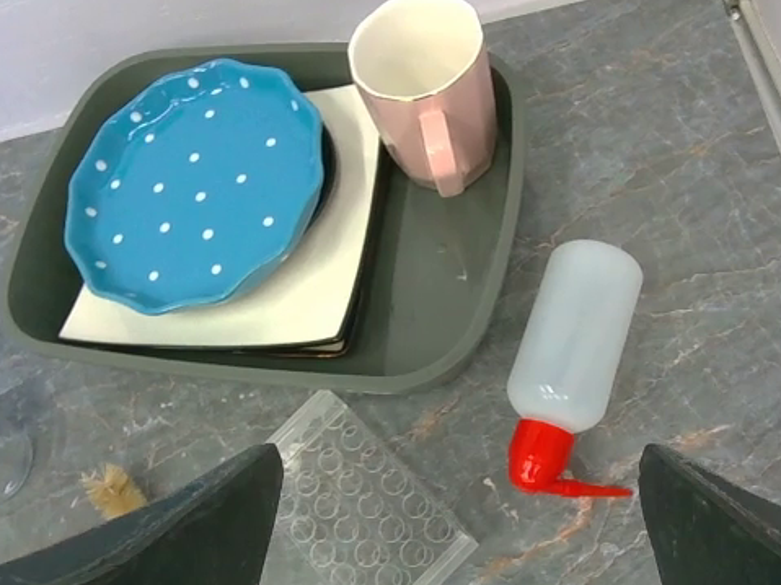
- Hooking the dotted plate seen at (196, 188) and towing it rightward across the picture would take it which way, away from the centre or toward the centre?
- Toward the centre
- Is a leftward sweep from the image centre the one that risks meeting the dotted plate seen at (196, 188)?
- Yes
